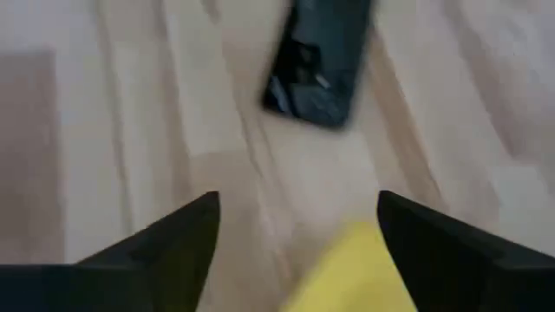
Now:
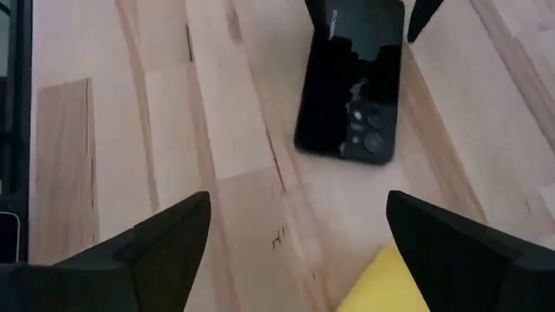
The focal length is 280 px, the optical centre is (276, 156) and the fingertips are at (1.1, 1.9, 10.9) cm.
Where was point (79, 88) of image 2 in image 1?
[41, 62]
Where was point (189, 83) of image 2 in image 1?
[162, 63]
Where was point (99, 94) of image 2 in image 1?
[64, 68]
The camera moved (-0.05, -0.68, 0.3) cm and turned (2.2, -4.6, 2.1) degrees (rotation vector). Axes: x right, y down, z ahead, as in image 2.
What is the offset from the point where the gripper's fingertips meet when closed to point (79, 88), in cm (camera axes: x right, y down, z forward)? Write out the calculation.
Match in image 1: (41, 62)
Lens distortion: small
Corrected for the turn = (41, 62) rotated by (-2.2, 4.6, -2.1) degrees = (76, 87)
Shift in x = 76 − 79 = -3 px, too small to triangulate
Depth by eye ≈ 22.5 cm
Right of the camera ≈ -16.1 cm
Down from the camera ≈ -5.5 cm
From the fingertips = (right, down, depth) − fingertips = (-16.1, -5.5, 22.5) − (1.1, 1.9, 10.9) = (-17.2, -7.4, 11.6) cm
Between the fingers? no
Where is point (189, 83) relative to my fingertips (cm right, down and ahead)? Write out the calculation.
Match in image 1: (162, 63)
Lens distortion: small
Corrected for the turn = (162, 63) rotated by (-2.2, 4.6, -2.1) degrees = (186, 81)
Shift in x = 186 − 189 = -3 px, too small to triangulate
Depth by eye ≈ 22.4 cm
Right of the camera = (x − centre x) × depth ÷ focal length = (189 − 276) × 22.4 ÷ 280 = -7.0 cm
Down from the camera = (y − centre y) × depth ÷ focal length = (83 − 156) × 22.4 ÷ 280 = -5.8 cm
From the fingertips = (right, down, depth) − fingertips = (-7.0, -5.8, 22.4) − (1.1, 1.9, 10.9) = (-8.1, -7.7, 11.5) cm
Between the fingers? no
